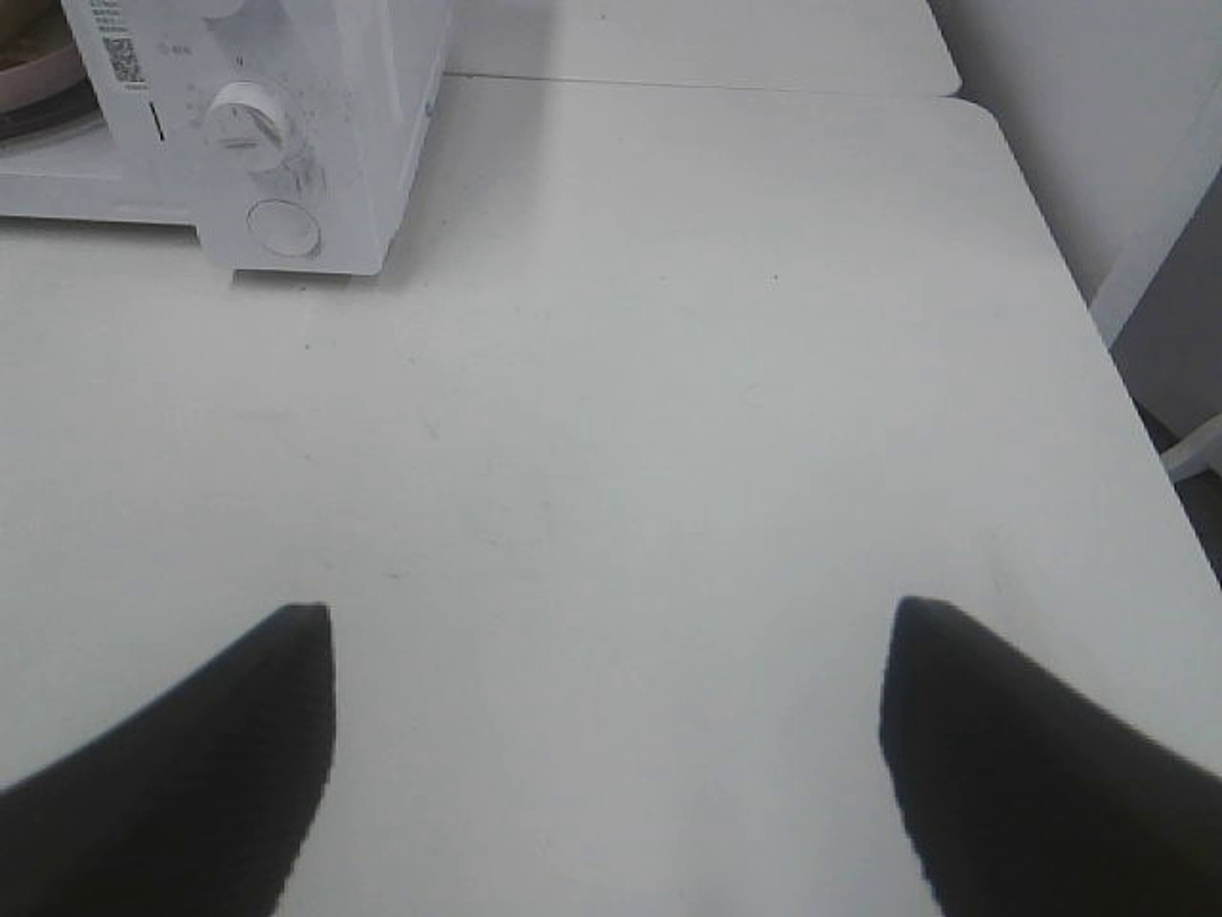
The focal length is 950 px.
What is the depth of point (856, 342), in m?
0.528
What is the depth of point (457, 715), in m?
0.375
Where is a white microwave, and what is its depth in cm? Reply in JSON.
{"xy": [256, 123], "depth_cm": 43.3}
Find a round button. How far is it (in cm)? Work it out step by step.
Pixel: (287, 230)
Edge pixels: (251, 229), (319, 229)
Size in the image = 319 - 251 = 68 px
True size ≈ 3.6 cm
Distance from the camera = focal length × true size / size in the image = 950 × 3.6 / 68 = 50.3 cm
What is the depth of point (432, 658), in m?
0.391
